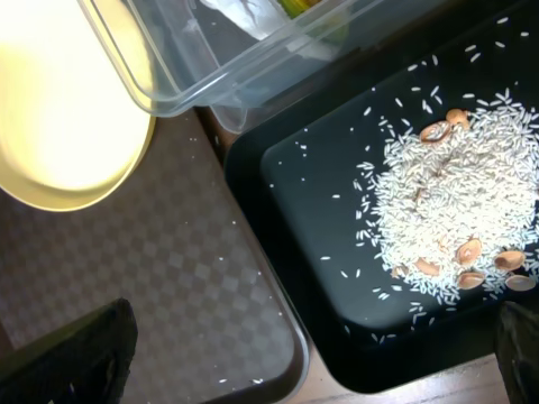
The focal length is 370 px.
<question>Tell me if the tool tip is pointed at the black tray at <304, 225> with no more than 1 in of miss.</question>
<answer>No</answer>
<question>How much reach is still needed along the approach axis to get level with the black tray at <304, 225>, in inches? Digits only.</question>
<answer>6.5</answer>
